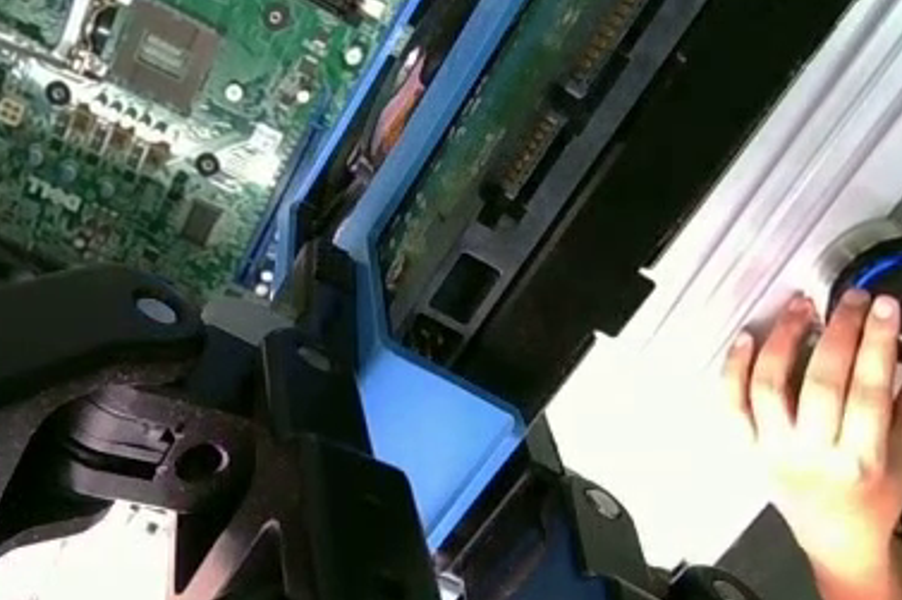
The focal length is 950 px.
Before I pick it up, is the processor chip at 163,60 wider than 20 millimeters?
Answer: yep
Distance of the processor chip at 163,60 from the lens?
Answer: 42.5 centimeters
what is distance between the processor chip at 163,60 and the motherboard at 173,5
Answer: 2.4 centimeters
